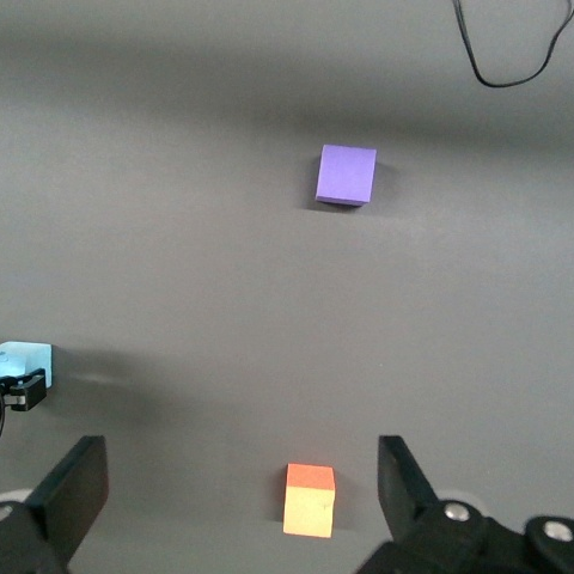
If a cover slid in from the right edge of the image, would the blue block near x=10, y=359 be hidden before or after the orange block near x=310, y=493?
After
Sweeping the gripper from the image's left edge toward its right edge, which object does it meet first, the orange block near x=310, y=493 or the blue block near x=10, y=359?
The blue block
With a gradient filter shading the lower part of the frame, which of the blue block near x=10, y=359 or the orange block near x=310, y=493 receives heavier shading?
The orange block
